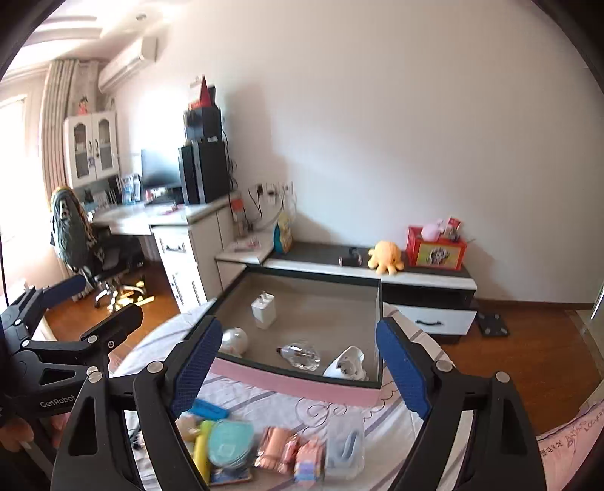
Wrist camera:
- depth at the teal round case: 7.5 inches.
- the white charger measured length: 2.5 inches.
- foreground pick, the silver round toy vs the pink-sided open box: The pink-sided open box.
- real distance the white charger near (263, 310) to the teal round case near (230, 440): 8.6 inches.
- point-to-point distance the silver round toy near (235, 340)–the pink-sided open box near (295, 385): 4.4 inches.
